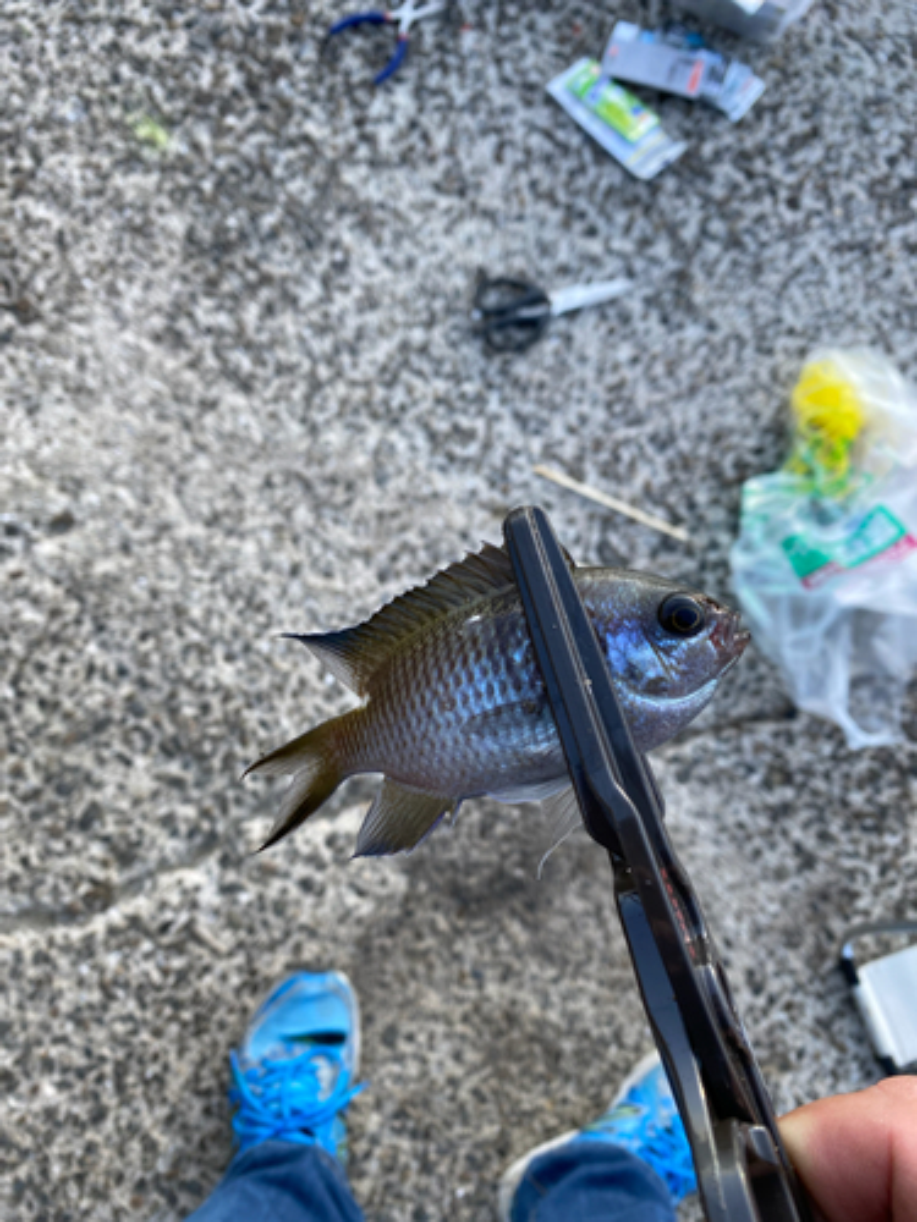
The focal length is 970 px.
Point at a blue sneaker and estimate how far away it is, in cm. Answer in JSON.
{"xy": [299, 1064], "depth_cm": 86.2}
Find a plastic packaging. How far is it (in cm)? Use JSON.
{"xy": [615, 118], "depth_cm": 99.3}
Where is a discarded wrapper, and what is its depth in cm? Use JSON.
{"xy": [681, 67], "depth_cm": 99.0}
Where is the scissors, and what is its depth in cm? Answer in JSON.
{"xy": [531, 309], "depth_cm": 100.4}
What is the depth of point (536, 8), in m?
0.992
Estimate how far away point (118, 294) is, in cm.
91.5
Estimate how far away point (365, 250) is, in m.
0.986
